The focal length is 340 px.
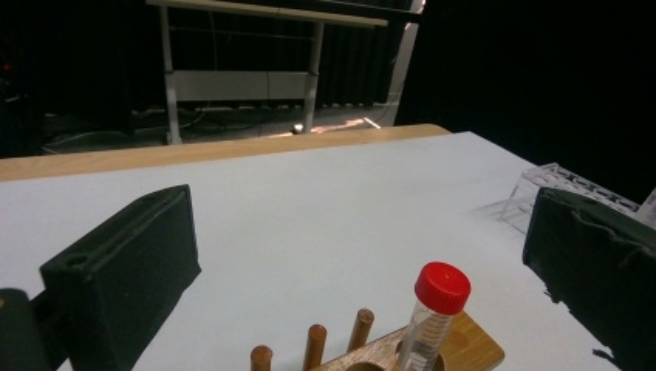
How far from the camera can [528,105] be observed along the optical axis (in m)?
1.147

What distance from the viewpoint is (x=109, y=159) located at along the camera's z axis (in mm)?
448

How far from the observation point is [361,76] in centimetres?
257.6

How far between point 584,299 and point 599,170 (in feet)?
3.820

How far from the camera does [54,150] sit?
154.9 cm

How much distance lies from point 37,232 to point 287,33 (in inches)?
79.04

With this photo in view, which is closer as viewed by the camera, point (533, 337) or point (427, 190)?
point (533, 337)

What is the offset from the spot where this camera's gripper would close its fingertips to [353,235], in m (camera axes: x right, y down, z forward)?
(0.018, 0.046, 0.252)

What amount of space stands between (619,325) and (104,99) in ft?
6.114

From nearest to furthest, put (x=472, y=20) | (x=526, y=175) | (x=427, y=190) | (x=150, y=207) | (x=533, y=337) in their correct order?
1. (x=150, y=207)
2. (x=533, y=337)
3. (x=526, y=175)
4. (x=427, y=190)
5. (x=472, y=20)

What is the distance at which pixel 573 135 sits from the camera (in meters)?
1.026

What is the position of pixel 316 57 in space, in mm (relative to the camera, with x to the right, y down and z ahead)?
(-65, -695, 1817)

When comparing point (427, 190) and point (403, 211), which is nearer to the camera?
point (403, 211)

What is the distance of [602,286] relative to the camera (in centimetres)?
6.7

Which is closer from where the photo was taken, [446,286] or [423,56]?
[446,286]

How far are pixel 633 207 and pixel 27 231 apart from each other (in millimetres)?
617

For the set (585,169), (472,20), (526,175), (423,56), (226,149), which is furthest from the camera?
(423,56)

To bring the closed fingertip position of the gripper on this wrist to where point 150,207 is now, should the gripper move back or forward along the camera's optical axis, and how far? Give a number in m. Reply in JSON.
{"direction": "back", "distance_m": 0.042}

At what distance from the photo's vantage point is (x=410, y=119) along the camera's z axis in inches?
66.33

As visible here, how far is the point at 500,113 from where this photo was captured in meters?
1.251

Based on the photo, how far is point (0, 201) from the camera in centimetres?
32.6

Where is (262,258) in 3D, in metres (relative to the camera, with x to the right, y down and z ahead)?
(-0.062, 0.068, 0.315)

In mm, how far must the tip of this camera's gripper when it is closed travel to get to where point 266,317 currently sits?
186

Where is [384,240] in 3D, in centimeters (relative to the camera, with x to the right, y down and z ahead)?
(6.1, 5.9, 36.6)

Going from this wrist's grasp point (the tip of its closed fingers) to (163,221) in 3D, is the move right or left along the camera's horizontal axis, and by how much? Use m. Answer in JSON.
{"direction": "left", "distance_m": 0.045}

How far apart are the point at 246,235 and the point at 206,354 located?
0.128m

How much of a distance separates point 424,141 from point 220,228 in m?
0.434
